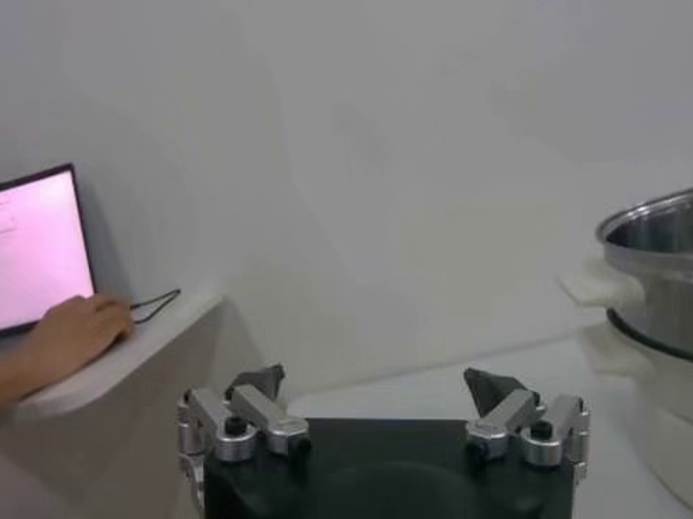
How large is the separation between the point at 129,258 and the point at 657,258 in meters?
0.73

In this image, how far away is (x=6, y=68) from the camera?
0.73 m

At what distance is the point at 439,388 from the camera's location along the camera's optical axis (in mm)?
662

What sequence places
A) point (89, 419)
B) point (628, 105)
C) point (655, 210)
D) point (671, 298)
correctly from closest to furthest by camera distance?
point (671, 298) → point (655, 210) → point (628, 105) → point (89, 419)

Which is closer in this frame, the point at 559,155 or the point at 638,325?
the point at 638,325

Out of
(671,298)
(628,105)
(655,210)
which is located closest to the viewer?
(671,298)

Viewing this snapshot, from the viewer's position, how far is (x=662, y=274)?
31.2cm

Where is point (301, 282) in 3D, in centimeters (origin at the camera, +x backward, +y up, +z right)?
(-73.7, -3.7, -7.1)

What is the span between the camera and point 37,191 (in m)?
0.73

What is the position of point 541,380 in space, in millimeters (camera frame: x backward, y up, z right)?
(-611, -161, 260)

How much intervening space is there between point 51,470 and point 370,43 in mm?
932

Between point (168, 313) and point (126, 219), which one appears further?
point (126, 219)

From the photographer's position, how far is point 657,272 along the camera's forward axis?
31.7 centimetres

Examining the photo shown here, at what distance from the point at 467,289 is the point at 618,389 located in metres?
0.24

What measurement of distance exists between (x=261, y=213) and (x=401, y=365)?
1.071ft

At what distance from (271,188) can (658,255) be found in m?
0.53

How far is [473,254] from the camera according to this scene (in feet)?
2.27

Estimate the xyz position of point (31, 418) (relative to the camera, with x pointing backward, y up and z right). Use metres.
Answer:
(-0.436, -0.148, -0.294)

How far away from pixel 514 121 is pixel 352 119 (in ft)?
0.75

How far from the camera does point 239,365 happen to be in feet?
2.56

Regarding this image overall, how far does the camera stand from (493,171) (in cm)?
66.4

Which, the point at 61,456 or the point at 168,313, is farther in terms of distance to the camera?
the point at 61,456

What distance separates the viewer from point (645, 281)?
0.33m
